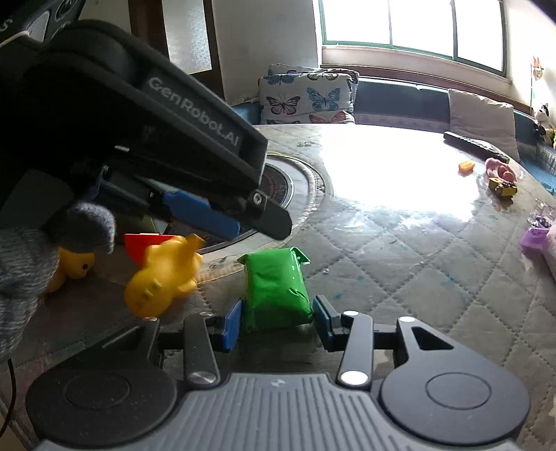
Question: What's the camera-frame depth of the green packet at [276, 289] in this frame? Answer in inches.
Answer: 5.3

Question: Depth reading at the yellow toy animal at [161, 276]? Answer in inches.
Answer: 6.3

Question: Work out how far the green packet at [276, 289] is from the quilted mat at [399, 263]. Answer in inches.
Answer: 5.0

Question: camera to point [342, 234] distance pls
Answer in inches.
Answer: 9.5

